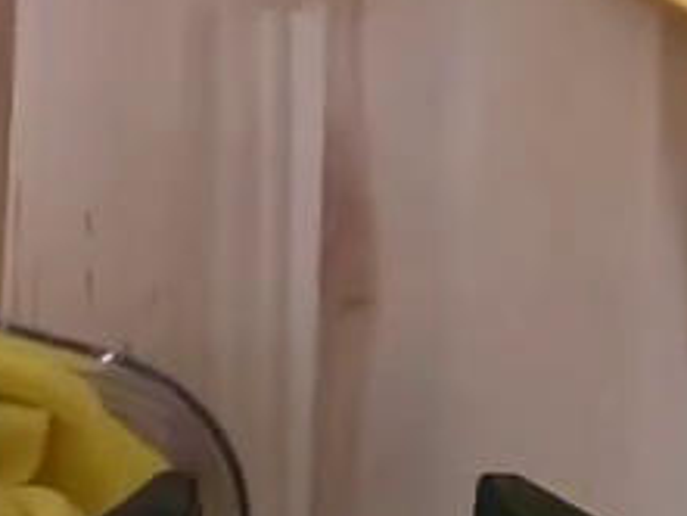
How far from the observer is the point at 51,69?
287 mm

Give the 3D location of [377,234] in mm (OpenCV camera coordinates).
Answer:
(9, -6, 287)

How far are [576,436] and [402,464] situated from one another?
0.161 ft

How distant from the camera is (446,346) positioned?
0.284 metres

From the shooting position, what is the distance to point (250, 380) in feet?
0.915

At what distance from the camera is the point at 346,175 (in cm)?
28.9

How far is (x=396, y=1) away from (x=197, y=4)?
2.24 inches

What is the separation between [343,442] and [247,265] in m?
0.056

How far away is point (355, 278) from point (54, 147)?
3.67 inches

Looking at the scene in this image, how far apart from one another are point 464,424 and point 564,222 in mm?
63

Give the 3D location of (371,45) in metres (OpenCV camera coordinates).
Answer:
(0.007, -0.060, 0.295)

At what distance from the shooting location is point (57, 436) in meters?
0.225

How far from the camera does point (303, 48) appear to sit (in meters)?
0.293

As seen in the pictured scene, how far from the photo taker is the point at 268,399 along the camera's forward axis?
27.9 centimetres

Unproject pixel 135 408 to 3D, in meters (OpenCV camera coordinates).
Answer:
(-0.058, 0.042, 0.275)

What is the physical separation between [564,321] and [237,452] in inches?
3.87

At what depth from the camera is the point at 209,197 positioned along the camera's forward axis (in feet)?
0.936

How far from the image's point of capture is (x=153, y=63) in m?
0.290
